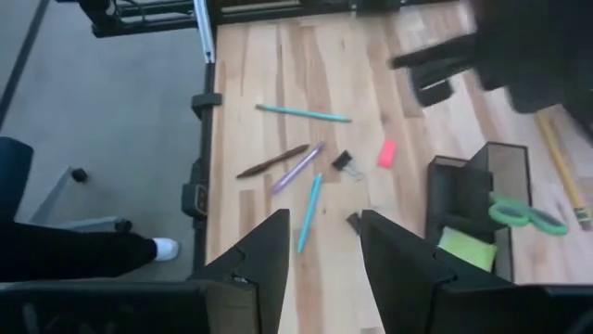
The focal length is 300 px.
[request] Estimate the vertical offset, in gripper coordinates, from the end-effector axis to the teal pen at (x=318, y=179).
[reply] Go 14.5cm down.
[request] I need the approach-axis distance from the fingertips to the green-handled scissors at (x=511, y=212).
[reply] Still 21.3cm.
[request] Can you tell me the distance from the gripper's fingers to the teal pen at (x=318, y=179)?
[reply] About 41.2cm straight-line.
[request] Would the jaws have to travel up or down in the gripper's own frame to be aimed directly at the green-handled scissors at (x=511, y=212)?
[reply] You'd move down.
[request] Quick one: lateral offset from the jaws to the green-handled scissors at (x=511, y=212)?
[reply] 24.1cm right, more or less.
